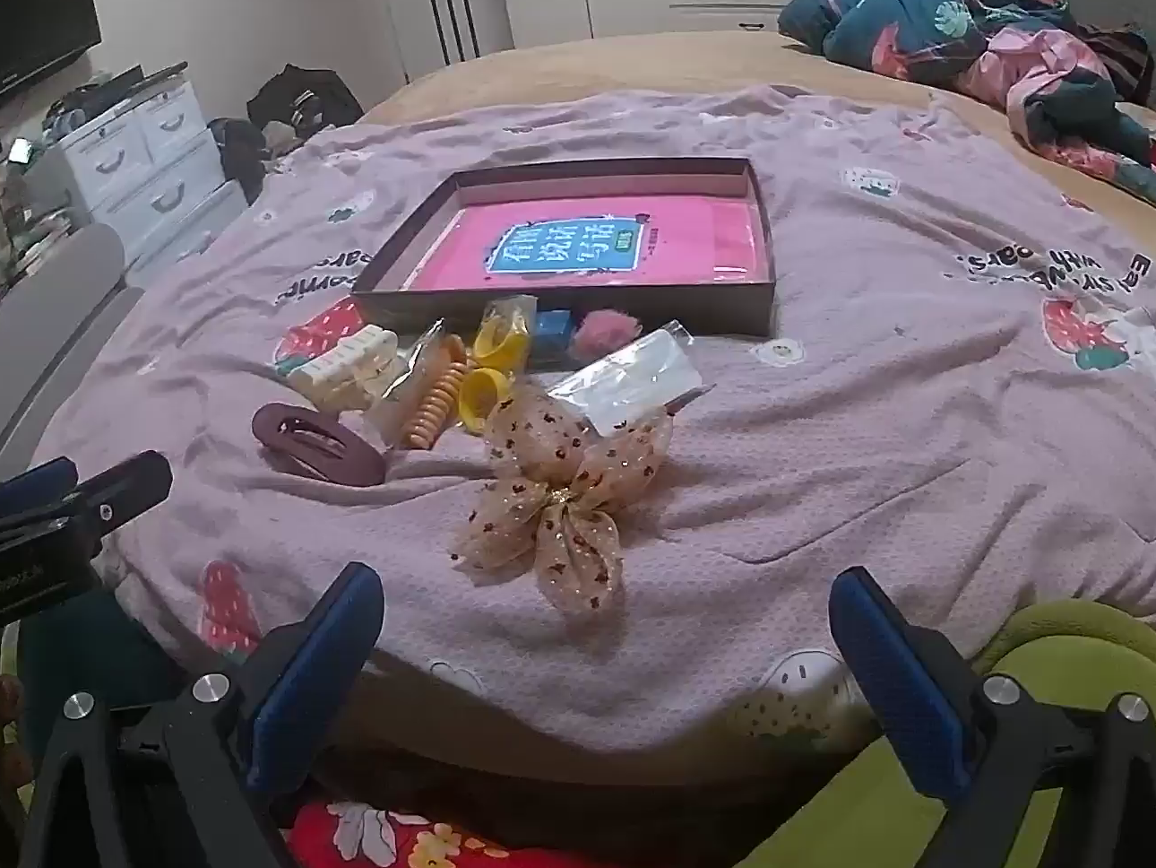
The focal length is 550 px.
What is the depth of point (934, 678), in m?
0.07
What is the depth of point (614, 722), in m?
0.21
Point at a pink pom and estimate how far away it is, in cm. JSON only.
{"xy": [609, 329], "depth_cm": 31.0}
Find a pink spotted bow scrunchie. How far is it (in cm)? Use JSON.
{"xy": [565, 479], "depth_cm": 25.2}
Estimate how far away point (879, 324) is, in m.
0.33
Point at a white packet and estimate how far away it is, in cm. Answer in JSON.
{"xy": [644, 377], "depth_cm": 30.0}
